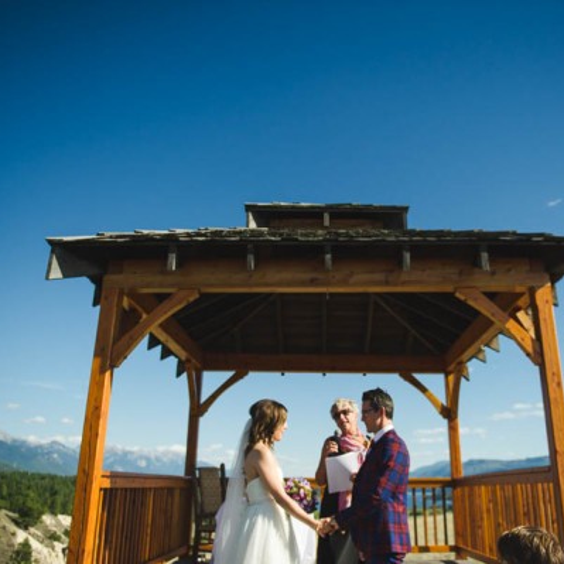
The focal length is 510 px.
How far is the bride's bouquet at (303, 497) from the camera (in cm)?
349.7
